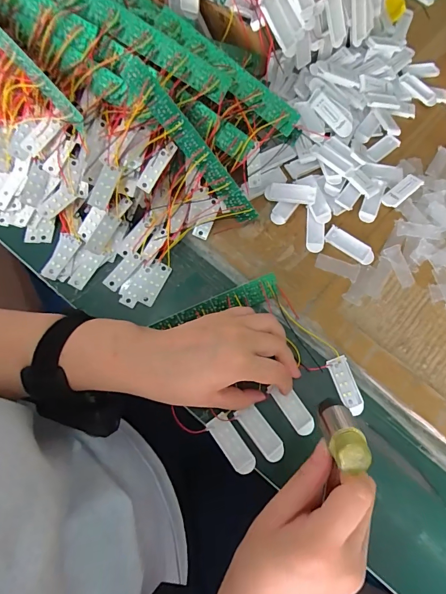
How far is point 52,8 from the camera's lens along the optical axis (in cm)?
35.1

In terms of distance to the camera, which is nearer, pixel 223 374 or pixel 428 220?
pixel 223 374

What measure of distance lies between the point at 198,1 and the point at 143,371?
38.6cm

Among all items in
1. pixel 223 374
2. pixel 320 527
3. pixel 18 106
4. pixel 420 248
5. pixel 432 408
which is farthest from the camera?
pixel 18 106

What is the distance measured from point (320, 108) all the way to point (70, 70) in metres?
0.259

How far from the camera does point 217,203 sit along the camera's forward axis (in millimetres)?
384

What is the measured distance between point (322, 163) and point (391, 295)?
0.173 m

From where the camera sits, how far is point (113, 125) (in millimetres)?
357

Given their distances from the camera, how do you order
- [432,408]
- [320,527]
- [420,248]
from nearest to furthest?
[320,527]
[432,408]
[420,248]

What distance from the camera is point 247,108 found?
1.199 feet

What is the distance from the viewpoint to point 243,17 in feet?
1.234

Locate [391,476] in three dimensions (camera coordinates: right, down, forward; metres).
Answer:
(0.163, 0.172, 0.311)

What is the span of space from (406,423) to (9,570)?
313 mm

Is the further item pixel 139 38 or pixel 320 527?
pixel 139 38

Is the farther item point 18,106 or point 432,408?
point 18,106

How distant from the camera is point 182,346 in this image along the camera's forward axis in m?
0.289

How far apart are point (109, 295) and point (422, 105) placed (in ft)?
1.505

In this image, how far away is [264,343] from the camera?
30.5cm

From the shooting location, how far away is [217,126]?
1.161ft

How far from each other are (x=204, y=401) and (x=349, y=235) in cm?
23.3

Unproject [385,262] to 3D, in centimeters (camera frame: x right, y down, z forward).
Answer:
(18.3, -4.0, 36.4)

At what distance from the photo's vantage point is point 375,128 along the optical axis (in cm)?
40.9

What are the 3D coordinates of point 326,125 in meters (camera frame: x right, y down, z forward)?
(0.128, -0.208, 0.406)
